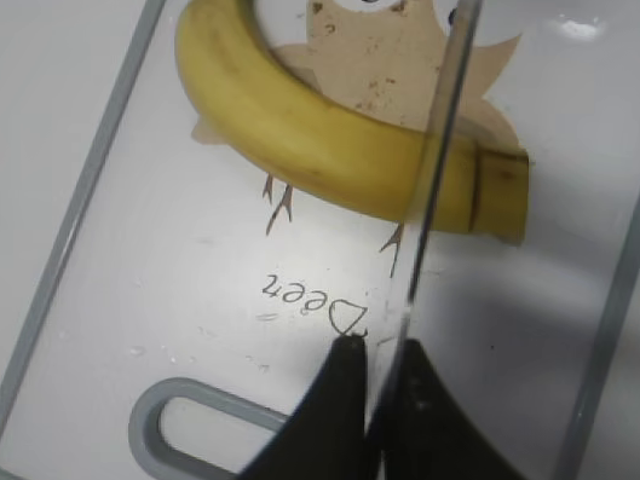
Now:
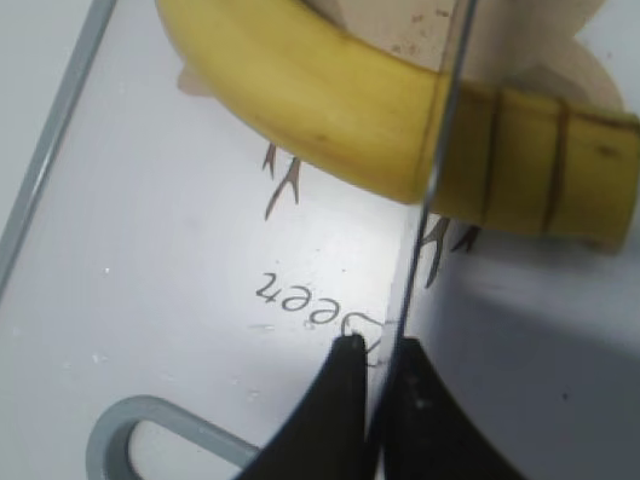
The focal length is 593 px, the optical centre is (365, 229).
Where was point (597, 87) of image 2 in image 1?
[499, 131]
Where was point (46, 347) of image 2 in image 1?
[89, 346]
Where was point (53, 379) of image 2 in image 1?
[96, 371]
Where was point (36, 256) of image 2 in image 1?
[77, 274]
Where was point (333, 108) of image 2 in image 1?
[324, 152]
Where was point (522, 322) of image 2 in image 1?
[458, 297]
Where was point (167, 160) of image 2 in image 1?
[185, 193]
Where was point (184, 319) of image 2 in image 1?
[205, 315]
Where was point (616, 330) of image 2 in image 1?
[522, 298]
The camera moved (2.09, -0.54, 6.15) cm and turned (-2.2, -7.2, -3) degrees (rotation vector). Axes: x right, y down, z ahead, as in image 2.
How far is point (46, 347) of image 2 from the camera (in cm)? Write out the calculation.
Same point in image 1: (89, 346)
Lens distortion: small
Without the rotation = (89, 346) rotated by (2.2, 7.2, 3) degrees = (172, 306)
Parallax in x = 172 - 46 = 126 px
Pixels from centre = 172 - 365 = -193 px
Depth = (focal length * move right - pixels from centre * move ahead) / parallax = (593 * 2.09 - (-193) * 6.15) / 126 = (1239.37 - (-1186.95)) / 126 = 2426.32 / 126 = 19.3 cm
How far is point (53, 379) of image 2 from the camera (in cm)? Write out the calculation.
Same point in image 1: (96, 371)
Lens distortion: small
Without the rotation = (96, 371) rotated by (2.2, 7.2, 3) degrees = (177, 329)
Parallax in x = 177 - 53 = 124 px
Pixels from centre = 177 - 365 = -188 px
Depth = (focal length * move right - pixels from centre * move ahead) / parallax = (593 * 2.09 - (-188) * 6.15) / 124 = (1239.37 - (-1156.2)) / 124 = 2395.57 / 124 = 19.3 cm
